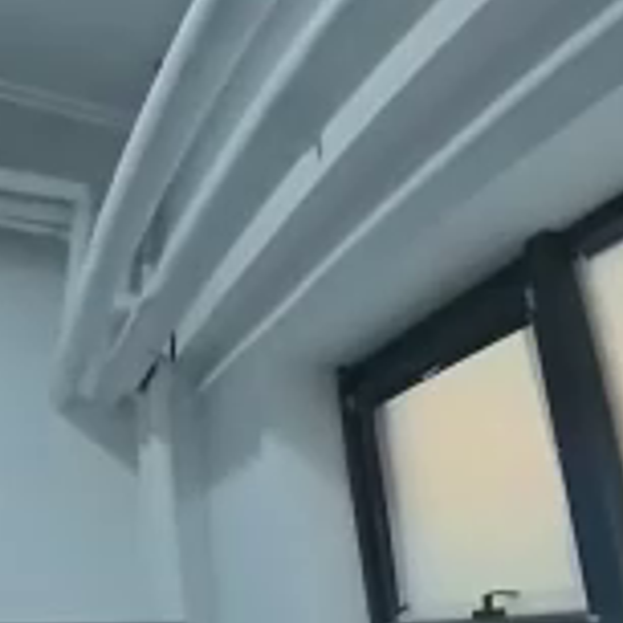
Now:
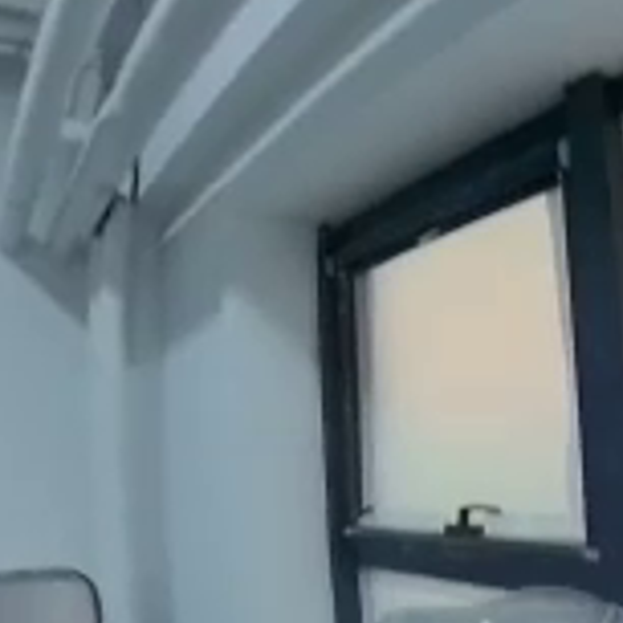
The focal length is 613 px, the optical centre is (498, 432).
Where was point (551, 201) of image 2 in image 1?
[526, 336]
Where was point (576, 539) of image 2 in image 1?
[581, 608]
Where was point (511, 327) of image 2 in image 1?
[508, 441]
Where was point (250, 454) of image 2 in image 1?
[298, 570]
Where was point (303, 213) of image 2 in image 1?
[323, 360]
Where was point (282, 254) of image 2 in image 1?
[310, 396]
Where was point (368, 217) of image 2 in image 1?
[377, 360]
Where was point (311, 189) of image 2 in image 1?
[329, 339]
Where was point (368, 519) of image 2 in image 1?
[405, 615]
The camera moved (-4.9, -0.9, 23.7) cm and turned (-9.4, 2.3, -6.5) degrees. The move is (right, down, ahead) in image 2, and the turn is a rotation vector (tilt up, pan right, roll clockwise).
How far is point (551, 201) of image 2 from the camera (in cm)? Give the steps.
Match in image 1: (526, 336)
Lens distortion: too large to triangulate
Estimated depth ≈ 114.5 cm
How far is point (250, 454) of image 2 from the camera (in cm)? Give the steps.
Match in image 1: (298, 570)
Lens distortion: too large to triangulate
Estimated depth ≈ 148.4 cm
